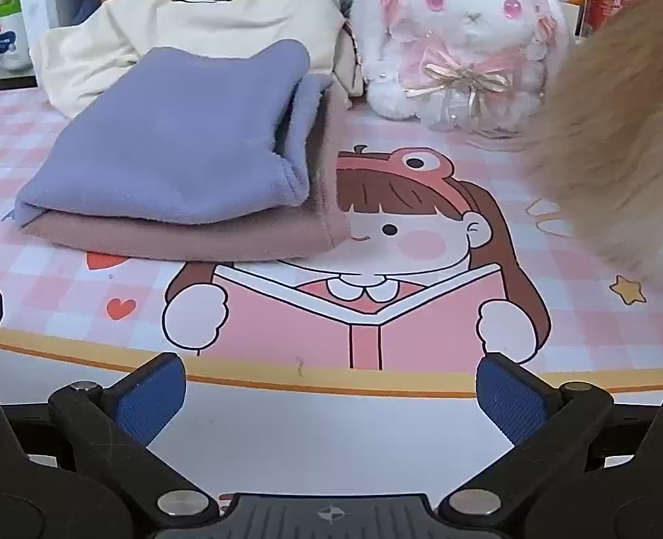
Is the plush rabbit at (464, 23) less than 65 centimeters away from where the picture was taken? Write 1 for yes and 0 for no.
1
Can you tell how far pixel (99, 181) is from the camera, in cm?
Approximately 24.8 centimeters.
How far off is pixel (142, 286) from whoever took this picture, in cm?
Its depth is about 26.4 centimeters.
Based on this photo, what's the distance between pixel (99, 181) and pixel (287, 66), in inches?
approx 7.0 inches
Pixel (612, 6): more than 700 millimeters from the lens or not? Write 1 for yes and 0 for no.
0
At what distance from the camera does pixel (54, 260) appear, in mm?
Roughly 276 millimeters from the viewpoint.
